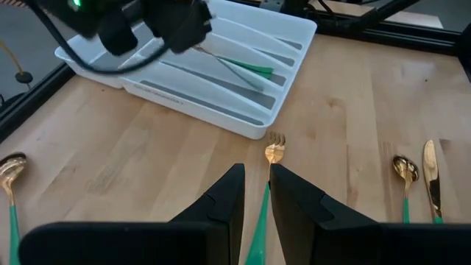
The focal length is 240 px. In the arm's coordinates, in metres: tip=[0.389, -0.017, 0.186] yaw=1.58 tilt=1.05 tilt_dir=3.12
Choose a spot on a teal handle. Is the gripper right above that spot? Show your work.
Teal handle: at (254, 252)
Where the gripper would land: below the image
Error right in the image: about 0.015 m
Error up in the image: about 0.013 m
Image right, in the arm's axes = (cos(yaw), sin(yaw)) = (cos(1.58), sin(1.58)) = (-0.009, 1.000)
Image up, in the arm's axes = (-sin(yaw), cos(yaw)) = (-1.000, -0.009)
Move = error right * image right + error up * image up = 0.015 * (-0.009, 1.000) + 0.013 * (-1.000, -0.009) = (-0.013, 0.015) m
Goal = tip + move = (0.389, -0.017) + (-0.013, 0.015) = (0.376, -0.002) m
Length of the move = sqrt((-0.013)^2 + 0.015^2) = 0.01985 m
Lined up (within 0.02 m)? 0.01985 < 0.02, so yes
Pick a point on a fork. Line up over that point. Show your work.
Fork: at (277, 140)
Where the gripper would land: below the image
Error right in the image: about 0.053 m
Error up in the image: about 0.162 m
Image right, in the arm's axes = (cos(yaw), sin(yaw)) = (cos(1.58), sin(1.58)) = (-0.009, 1.000)
Image up, in the arm's axes = (-sin(yaw), cos(yaw)) = (-1.000, -0.009)
Move = error right * image right + error up * image up = 0.053 * (-0.009, 1.000) + 0.162 * (-1.000, -0.009) = (-0.162, 0.052) m
Goal = tip + move = (0.389, -0.017) + (-0.162, 0.052) = (0.227, 0.035) m
Length of the move = sqrt((-0.162)^2 + 0.052^2) = 0.170 m
Lined up already (within 0.02 m)? 0.170 >= 0.02, so no
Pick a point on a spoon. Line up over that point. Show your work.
Spoon: at (406, 168)
Where the gripper would land: below the image
Error right in the image: about 0.231 m
Error up in the image: about 0.118 m
Image right, in the arm's axes = (cos(yaw), sin(yaw)) = (cos(1.58), sin(1.58)) = (-0.009, 1.000)
Image up, in the arm's axes = (-sin(yaw), cos(yaw)) = (-1.000, -0.009)
Move = error right * image right + error up * image up = 0.231 * (-0.009, 1.000) + 0.118 * (-1.000, -0.009) = (-0.120, 0.230) m
Goal = tip + move = (0.389, -0.017) + (-0.120, 0.230) = (0.269, 0.213) m
Length of the move = sqrt((-0.120)^2 + 0.230^2) = 0.259 m
Lined up already (within 0.02 m)? 0.259 >= 0.02, so no
